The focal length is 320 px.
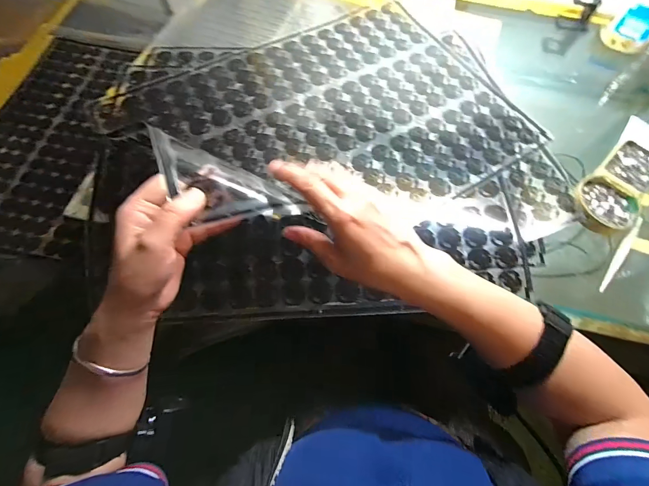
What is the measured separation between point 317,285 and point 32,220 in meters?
0.629

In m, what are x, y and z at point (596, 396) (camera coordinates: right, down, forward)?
(0.199, 0.113, 0.224)

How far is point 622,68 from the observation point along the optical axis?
665 millimetres

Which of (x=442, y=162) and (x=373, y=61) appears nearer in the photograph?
(x=442, y=162)

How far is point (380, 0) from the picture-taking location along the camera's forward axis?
613 mm

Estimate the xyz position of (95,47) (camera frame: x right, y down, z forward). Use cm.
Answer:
(-59.7, -51.1, 88.0)

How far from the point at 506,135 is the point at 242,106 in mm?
401

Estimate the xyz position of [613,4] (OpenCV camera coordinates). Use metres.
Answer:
(0.530, -0.437, 0.571)

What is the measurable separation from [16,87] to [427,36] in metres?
0.963

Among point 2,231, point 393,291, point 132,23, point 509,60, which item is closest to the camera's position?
point 393,291

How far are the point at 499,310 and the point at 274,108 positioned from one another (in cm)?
41.7

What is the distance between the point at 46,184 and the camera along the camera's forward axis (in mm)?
695

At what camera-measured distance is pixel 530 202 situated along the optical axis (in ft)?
1.390

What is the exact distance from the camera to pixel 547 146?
0.457m

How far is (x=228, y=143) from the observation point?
0.467m

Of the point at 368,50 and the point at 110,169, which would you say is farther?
the point at 368,50

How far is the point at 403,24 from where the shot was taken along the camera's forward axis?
588 mm

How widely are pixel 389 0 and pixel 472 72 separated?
23.0cm

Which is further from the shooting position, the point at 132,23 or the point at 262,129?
the point at 132,23

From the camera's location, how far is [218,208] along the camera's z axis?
274 mm

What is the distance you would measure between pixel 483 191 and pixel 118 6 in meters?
1.175

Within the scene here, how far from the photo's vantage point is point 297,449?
28.1 cm

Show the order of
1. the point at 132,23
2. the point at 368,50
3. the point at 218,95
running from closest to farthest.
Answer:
the point at 218,95, the point at 368,50, the point at 132,23
